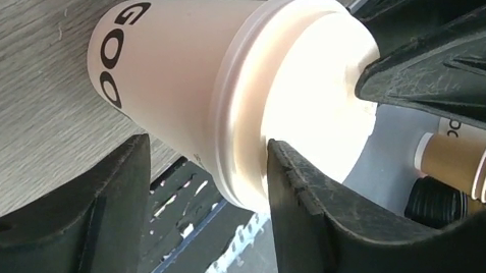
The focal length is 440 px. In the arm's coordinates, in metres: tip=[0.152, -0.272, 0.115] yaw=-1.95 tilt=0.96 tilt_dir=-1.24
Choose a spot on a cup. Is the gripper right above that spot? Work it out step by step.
Cup: at (230, 73)
Where the gripper would land: (206, 144)
Error right in the image ≈ 0.007 m
Error up in the image ≈ 0.024 m
Image right, in the arm's axes = (cos(yaw), sin(yaw)) = (cos(-1.95), sin(-1.95)) = (-0.370, -0.929)
Image up, in the arm's axes = (-sin(yaw), cos(yaw)) = (0.929, -0.370)
Move = error right × image right + error up × image up = 0.007 × (-0.370, -0.929) + 0.024 × (0.929, -0.370) = (0.020, -0.015) m
New position = tip + move = (0.152, -0.272) + (0.020, -0.015) = (0.172, -0.287) m
Distance to move = √(0.020² + (-0.015)²) = 0.025 m
Lined up (within 0.02 m)? 0.025 ≥ 0.02, so no
